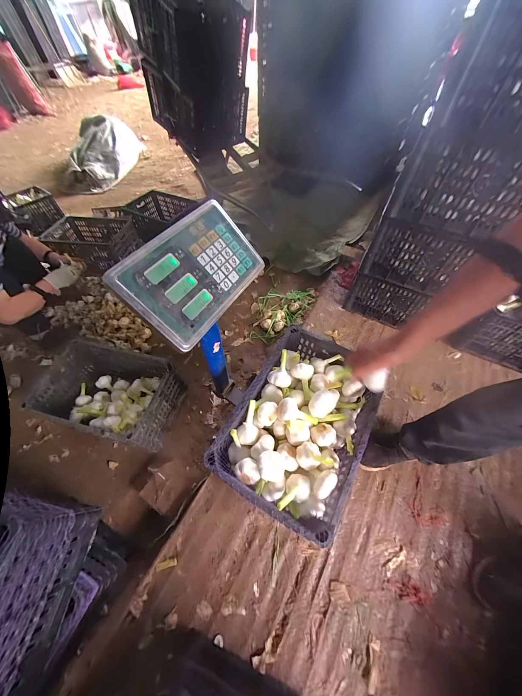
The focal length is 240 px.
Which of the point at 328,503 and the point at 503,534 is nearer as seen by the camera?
the point at 328,503

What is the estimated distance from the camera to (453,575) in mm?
646

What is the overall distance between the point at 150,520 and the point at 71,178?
8.765ft

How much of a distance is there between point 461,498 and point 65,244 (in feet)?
6.600

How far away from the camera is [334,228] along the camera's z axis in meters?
2.077

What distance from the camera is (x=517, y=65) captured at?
1.623 ft

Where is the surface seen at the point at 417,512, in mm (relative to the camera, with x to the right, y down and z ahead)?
(479, 504, 727)

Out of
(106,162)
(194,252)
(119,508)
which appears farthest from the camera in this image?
(106,162)

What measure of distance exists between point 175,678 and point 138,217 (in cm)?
195.1

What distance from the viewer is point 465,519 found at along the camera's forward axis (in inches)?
28.05

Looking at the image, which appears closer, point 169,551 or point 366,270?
point 169,551

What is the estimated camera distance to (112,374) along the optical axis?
1071 mm

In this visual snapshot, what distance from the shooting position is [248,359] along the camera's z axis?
1.118 m

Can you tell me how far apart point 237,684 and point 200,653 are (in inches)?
4.12

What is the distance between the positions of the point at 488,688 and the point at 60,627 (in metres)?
0.899

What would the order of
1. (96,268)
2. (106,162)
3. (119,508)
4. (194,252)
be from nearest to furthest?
(194,252), (119,508), (96,268), (106,162)

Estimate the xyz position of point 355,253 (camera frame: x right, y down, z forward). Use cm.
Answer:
(57.5, -57.7, 145.5)

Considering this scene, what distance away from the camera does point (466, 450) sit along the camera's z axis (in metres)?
0.593

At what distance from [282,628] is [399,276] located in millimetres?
1132

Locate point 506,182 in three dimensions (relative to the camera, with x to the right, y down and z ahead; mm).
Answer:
(635, -428, 617)

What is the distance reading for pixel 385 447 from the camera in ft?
2.505

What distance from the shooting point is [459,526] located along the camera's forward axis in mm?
705

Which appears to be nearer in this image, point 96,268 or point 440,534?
point 440,534
